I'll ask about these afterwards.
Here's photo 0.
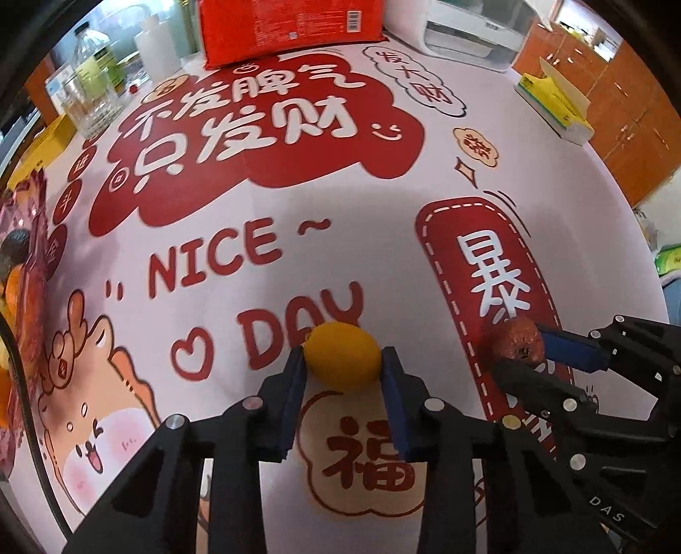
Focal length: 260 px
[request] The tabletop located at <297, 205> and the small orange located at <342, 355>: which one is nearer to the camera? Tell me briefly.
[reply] The small orange sits closer.
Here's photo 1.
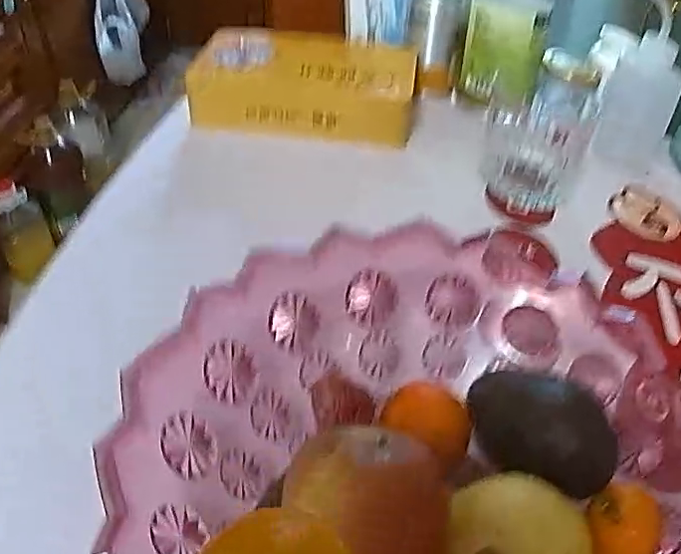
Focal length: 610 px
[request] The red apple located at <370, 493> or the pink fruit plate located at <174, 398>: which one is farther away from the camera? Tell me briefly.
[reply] Looks like the pink fruit plate.
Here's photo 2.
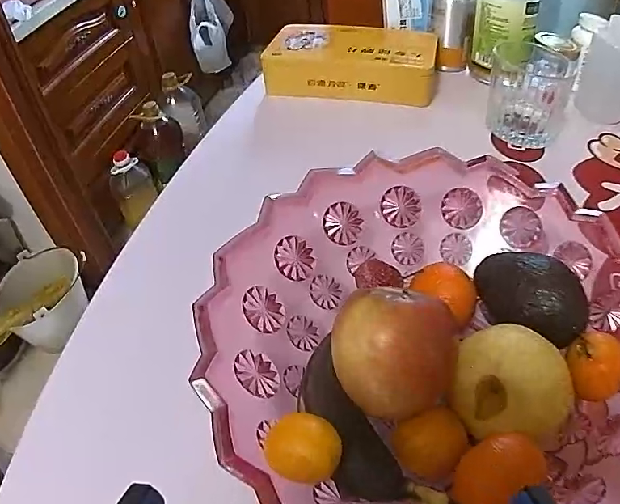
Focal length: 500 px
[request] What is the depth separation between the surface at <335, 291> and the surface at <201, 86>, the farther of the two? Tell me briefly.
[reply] The surface at <201, 86> sits 141.2 cm further back.
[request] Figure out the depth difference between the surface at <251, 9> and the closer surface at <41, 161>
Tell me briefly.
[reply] About 95.7 cm further away.
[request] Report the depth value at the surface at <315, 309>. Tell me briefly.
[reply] Approximately 31.2 cm.
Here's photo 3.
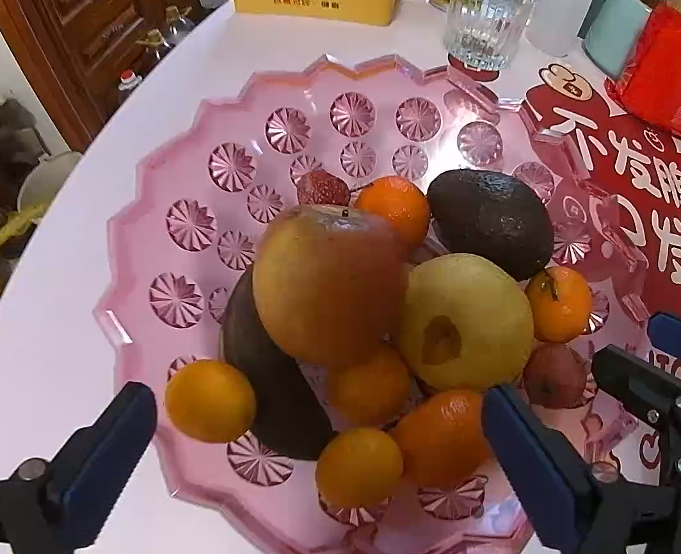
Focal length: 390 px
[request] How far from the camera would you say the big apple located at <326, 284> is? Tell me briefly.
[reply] 13.9 cm, roughly.
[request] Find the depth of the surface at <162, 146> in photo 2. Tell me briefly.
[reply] Roughly 144.2 cm from the viewpoint.
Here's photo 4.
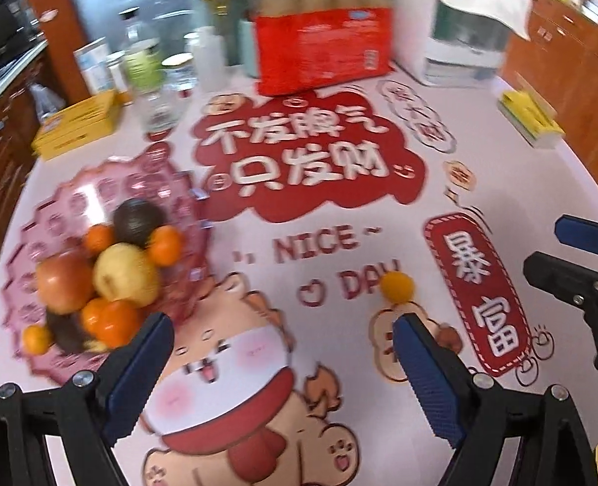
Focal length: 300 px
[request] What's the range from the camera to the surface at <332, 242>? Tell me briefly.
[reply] I'd estimate 33.9 cm.
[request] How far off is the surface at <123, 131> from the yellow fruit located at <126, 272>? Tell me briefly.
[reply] Roughly 35.2 cm in a straight line.
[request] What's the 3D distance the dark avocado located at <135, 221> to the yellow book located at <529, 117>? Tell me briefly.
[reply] It's about 67.9 cm.
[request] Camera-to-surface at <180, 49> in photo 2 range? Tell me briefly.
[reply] 161.4 cm, roughly.
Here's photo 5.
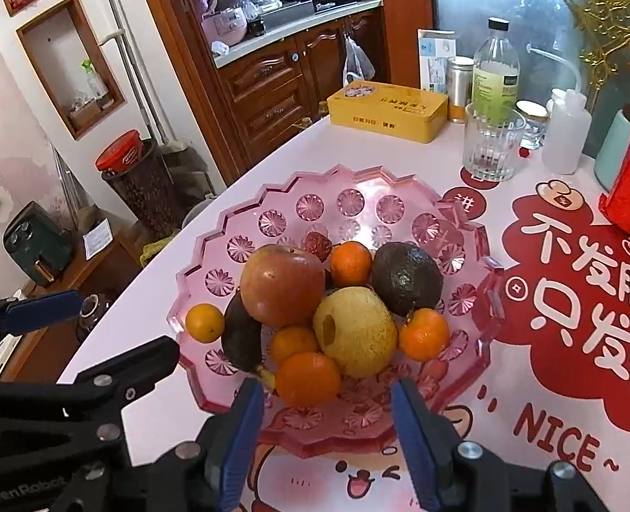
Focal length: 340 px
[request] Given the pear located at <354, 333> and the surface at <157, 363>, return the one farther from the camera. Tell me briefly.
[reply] The pear located at <354, 333> is further away.
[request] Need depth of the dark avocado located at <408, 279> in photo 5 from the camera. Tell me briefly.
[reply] Around 24.8 cm.
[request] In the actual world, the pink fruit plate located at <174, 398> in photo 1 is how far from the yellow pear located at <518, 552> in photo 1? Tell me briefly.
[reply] Estimated: 15.7 cm.
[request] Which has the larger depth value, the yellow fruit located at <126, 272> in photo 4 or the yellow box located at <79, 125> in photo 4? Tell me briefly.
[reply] I'd go with the yellow box.
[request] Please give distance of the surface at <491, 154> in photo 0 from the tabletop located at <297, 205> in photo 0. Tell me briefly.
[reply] About 19.6 cm apart.
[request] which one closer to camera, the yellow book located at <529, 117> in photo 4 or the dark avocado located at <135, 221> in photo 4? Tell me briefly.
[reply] Looks like the dark avocado.
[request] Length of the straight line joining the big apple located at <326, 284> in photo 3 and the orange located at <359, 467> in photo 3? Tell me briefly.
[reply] Approximately 6.6 cm.
